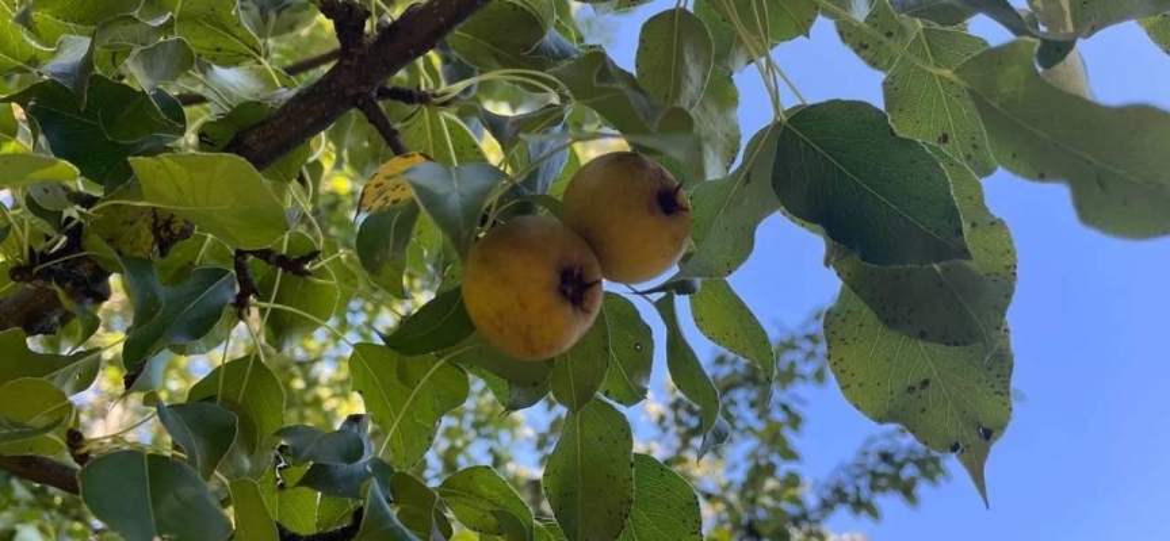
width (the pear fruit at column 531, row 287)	3.7 centimetres
